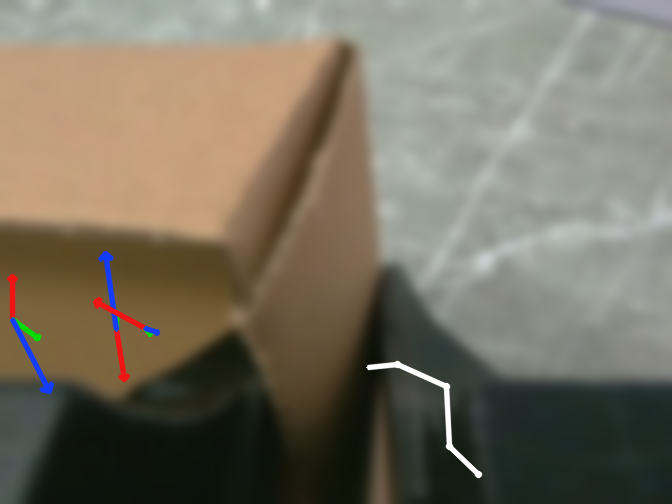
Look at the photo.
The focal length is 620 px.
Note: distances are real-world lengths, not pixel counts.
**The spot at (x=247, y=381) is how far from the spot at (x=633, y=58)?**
51.7 cm

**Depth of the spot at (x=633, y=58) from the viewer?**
48.9 cm

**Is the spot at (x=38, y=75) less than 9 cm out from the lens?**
No

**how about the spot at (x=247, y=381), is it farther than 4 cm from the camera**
Yes

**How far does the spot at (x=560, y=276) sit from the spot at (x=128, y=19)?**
40.0 cm

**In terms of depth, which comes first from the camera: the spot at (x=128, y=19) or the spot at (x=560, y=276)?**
The spot at (x=560, y=276)

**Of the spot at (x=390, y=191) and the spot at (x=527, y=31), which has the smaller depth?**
The spot at (x=390, y=191)

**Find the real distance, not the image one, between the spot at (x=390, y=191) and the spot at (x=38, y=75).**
33.3 cm

